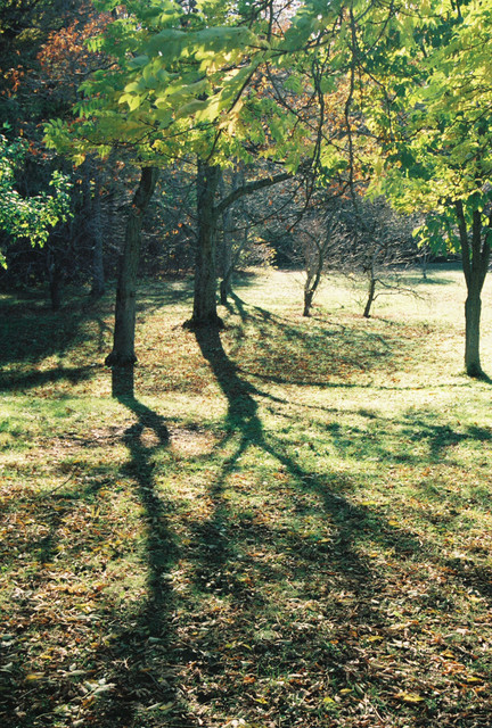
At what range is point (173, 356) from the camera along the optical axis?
15242 mm

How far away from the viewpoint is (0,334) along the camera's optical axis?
55.9 ft

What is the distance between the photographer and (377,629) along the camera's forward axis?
13.2 ft

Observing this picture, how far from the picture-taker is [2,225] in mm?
8531

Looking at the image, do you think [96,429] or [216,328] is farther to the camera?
[216,328]

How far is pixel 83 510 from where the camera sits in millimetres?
5699

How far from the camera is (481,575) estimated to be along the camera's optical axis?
15.6ft

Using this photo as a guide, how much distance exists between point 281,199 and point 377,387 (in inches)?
534

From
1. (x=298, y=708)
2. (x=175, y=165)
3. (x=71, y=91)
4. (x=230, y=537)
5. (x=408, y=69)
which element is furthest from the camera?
(x=175, y=165)

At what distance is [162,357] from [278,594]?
11.1 m

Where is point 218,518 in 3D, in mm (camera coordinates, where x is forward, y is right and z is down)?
(5781, -292, 1617)

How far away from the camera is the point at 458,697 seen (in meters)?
3.40

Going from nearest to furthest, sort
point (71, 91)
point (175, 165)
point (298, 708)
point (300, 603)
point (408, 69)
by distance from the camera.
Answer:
point (298, 708), point (300, 603), point (408, 69), point (71, 91), point (175, 165)

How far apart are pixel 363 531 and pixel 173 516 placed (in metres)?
1.95

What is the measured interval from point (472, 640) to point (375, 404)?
7.47m

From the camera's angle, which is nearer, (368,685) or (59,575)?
(368,685)

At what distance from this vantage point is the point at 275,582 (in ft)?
15.0

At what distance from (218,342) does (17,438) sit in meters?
9.25

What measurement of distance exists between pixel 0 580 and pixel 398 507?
4.00 metres

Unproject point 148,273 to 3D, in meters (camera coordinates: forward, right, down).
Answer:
(31.31, -5.52, -5.14)

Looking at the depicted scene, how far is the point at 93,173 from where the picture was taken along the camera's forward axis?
1870cm

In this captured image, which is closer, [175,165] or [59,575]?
[59,575]

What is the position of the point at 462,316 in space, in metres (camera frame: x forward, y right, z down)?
(21.38, 8.40, -1.83)
